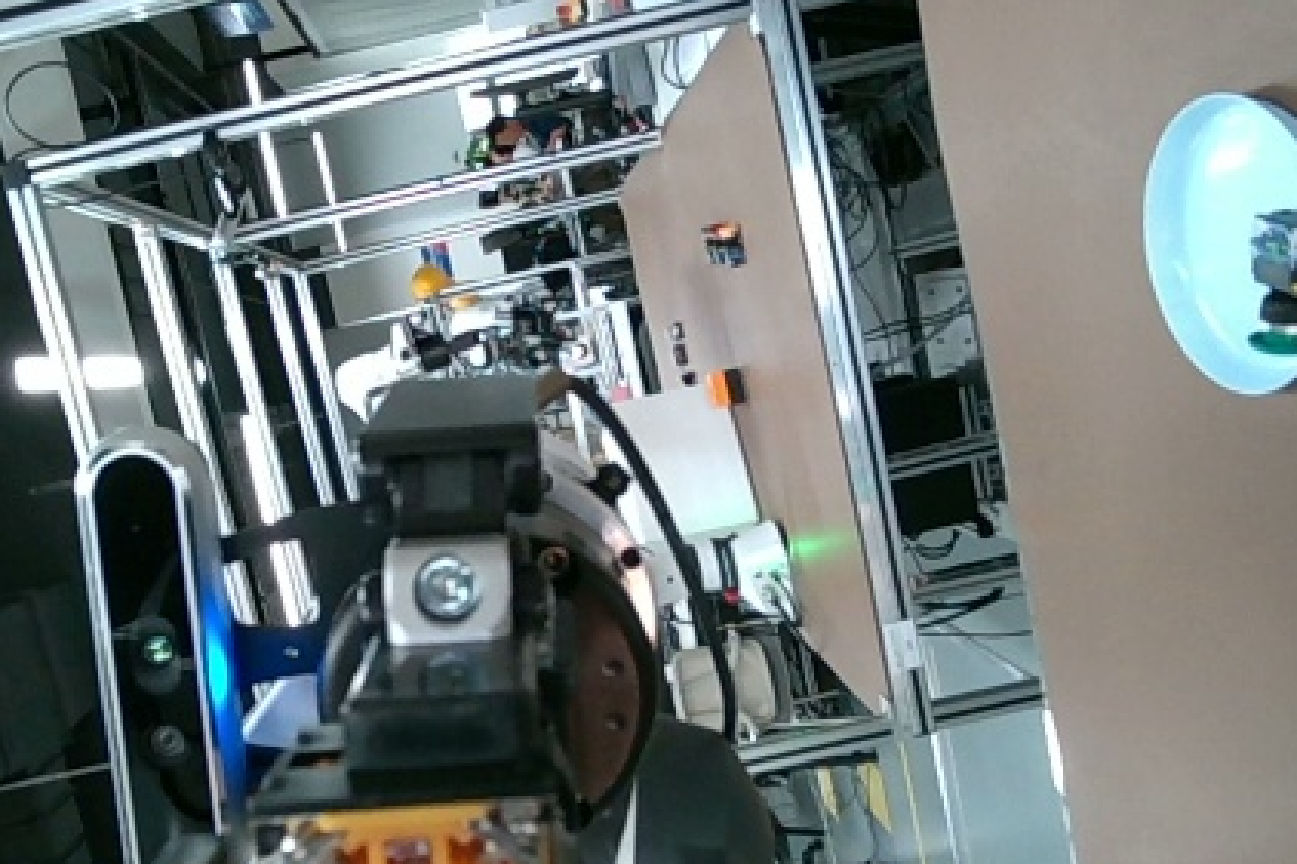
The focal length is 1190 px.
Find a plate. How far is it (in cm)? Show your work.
Position in the image: (1243, 158)
Edges: (1236, 98), (1262, 392)
Size in the image = √((1262 − 1236)² + (392 − 98)²) = 295 px
Physical size ≈ 17.7 cm
Distance = focal length × physical size / size in the image = 1190 × 17.7 / 295 = 71.4 cm
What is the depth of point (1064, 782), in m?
1.236
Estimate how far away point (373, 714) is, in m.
0.145
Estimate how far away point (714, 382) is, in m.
2.681
